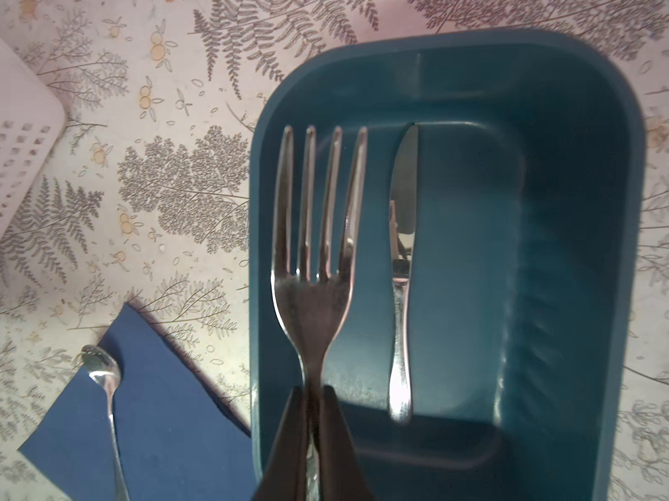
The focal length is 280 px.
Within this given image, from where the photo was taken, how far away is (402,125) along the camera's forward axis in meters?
0.186

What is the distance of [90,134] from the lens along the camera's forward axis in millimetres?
220

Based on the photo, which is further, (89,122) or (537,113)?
(89,122)

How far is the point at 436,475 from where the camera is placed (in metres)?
0.191

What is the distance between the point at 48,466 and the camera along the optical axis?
259mm

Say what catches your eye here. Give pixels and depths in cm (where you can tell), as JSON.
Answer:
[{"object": "teal tray", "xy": [569, 217], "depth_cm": 14.8}, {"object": "fork", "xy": [312, 309]}, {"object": "knife", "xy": [402, 277], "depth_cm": 19.5}]

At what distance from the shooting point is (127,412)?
241 millimetres

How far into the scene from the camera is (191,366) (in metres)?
0.230

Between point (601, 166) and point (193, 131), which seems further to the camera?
point (193, 131)

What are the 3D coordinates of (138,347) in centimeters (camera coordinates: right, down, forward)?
(-17.0, 7.8, 23.2)

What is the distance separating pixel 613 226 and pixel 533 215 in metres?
0.051

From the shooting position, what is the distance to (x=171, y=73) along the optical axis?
0.206 meters

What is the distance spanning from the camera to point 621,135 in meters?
0.119

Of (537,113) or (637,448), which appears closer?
(537,113)

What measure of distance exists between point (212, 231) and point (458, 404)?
214 mm

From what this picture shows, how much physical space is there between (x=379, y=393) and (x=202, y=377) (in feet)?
0.471

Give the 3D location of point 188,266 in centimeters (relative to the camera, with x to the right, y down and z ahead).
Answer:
(-11.9, 1.2, 22.1)

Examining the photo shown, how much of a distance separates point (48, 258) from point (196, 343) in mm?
162
